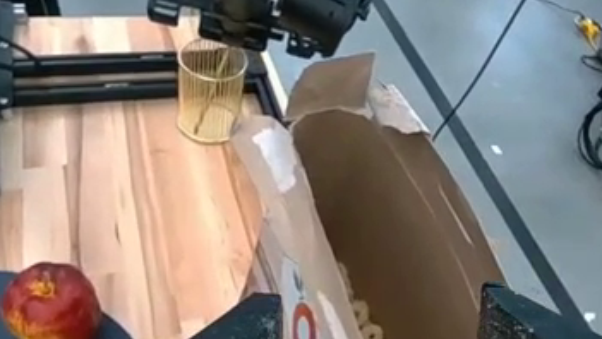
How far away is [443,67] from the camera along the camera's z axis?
2.496m

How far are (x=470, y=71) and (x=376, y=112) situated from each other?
233.9 cm

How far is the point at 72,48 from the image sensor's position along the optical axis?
0.788 metres

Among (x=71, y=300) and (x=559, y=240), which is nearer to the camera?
(x=71, y=300)

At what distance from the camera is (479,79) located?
2483mm

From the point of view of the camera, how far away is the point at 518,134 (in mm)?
2260

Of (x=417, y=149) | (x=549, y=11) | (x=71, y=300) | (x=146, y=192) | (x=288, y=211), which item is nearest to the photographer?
(x=288, y=211)

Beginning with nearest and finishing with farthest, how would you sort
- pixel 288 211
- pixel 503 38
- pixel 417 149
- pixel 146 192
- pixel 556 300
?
pixel 288 211 → pixel 417 149 → pixel 146 192 → pixel 556 300 → pixel 503 38

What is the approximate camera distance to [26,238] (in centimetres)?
58.7

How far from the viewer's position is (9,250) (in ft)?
1.885

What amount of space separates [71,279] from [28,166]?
0.744 ft

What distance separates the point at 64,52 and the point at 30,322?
44.7 centimetres

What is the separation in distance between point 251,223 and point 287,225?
0.397 meters

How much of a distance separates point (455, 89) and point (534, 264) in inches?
35.44

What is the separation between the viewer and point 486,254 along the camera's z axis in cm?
27.8

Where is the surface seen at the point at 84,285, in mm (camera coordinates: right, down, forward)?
(-186, 101, 486)

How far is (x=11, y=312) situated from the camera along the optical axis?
0.456 m

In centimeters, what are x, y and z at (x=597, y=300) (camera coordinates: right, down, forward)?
(96.2, 42.4, 172.1)

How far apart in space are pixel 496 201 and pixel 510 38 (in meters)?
1.179

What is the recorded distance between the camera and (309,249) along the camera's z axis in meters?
0.255

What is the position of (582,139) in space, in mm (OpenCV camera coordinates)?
(1175, -125, 2269)

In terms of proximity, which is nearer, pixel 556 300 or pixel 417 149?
pixel 417 149

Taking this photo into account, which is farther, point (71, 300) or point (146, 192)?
point (146, 192)
